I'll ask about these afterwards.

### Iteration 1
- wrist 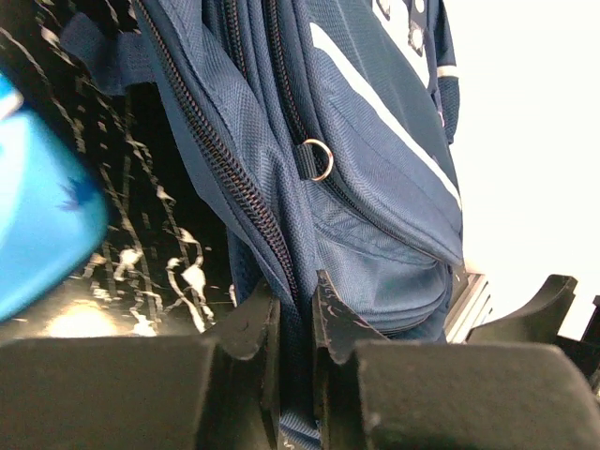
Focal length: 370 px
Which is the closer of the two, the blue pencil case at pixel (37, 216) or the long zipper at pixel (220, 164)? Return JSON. {"estimate": "long zipper"}
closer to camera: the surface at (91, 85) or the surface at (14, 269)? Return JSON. {"estimate": "surface at (14, 269)"}

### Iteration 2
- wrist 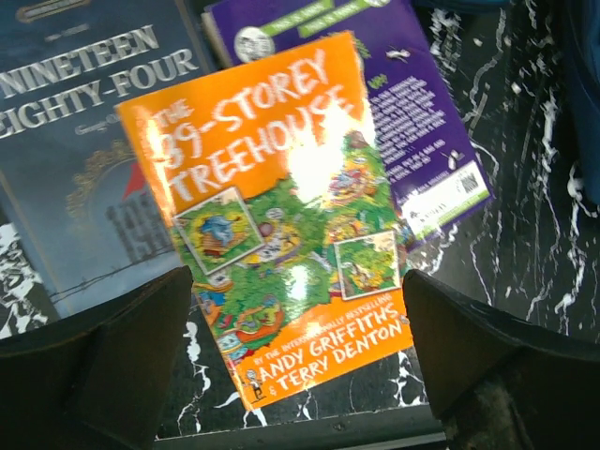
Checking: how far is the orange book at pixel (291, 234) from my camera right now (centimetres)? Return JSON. {"estimate_cm": 21.5}
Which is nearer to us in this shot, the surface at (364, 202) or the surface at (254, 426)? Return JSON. {"estimate": "surface at (364, 202)"}
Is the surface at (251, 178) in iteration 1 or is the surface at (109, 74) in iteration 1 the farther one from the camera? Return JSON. {"estimate": "surface at (109, 74) in iteration 1"}

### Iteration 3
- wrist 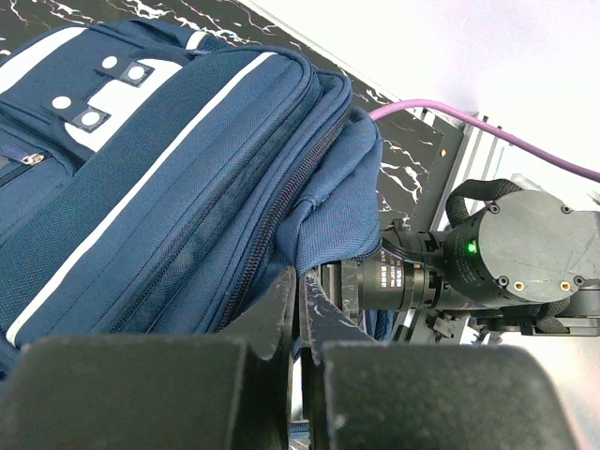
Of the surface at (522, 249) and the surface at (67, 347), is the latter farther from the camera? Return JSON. {"estimate": false}
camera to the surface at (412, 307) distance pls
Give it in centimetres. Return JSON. {"estimate_cm": 24.6}
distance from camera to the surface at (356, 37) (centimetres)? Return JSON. {"estimate_cm": 56.2}
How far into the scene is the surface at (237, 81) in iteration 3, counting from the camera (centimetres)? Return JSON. {"estimate_cm": 20.3}

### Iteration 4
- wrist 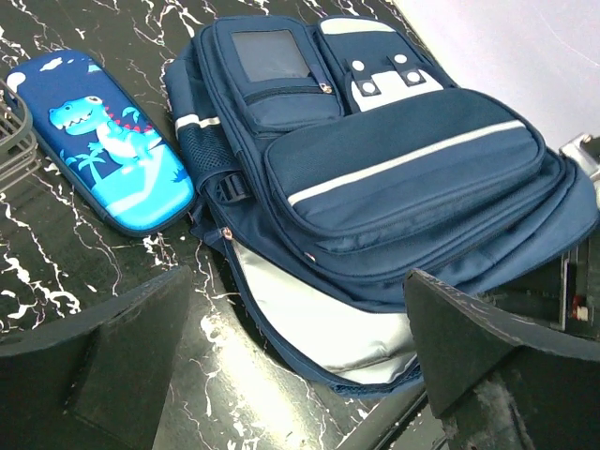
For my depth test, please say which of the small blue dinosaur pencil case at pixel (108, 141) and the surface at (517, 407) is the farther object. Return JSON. {"estimate": "small blue dinosaur pencil case at pixel (108, 141)"}
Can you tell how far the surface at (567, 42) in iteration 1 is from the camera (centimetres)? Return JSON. {"estimate_cm": 45.4}
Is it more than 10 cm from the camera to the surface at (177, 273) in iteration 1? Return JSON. {"estimate": true}

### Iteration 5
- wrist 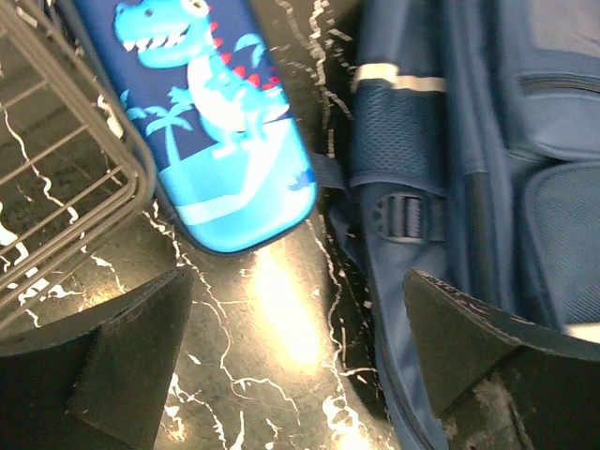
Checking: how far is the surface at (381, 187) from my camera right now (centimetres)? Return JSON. {"estimate_cm": 23.7}
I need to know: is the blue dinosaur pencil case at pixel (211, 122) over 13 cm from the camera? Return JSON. {"estimate": true}
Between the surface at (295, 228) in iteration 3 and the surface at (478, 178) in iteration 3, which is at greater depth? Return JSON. {"estimate": "surface at (478, 178) in iteration 3"}
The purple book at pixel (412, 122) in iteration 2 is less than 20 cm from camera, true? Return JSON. {"estimate": false}
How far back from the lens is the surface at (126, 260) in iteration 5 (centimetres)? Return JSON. {"estimate_cm": 24.4}
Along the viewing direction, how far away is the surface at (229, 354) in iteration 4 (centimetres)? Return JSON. {"estimate_cm": 39.1}
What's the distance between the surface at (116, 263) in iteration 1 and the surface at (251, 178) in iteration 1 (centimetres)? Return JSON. {"estimate_cm": 15.3}
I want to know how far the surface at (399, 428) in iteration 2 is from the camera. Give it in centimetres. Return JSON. {"estimate_cm": 29.6}
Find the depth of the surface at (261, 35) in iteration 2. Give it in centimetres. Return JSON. {"estimate_cm": 22.1}
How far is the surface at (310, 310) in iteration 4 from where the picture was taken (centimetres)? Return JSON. {"estimate_cm": 38.4}
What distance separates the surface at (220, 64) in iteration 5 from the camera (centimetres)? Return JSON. {"estimate_cm": 21.3}
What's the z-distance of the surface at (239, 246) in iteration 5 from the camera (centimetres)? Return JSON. {"estimate_cm": 23.2}
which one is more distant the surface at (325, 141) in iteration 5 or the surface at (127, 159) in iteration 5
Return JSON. {"estimate": "surface at (325, 141) in iteration 5"}
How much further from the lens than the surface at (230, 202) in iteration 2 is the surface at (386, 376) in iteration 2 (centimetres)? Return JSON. {"estimate_cm": 8.4}
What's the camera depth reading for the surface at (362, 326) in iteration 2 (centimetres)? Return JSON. {"estimate_cm": 23.4}
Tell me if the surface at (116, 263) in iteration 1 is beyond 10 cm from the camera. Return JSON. {"estimate": true}
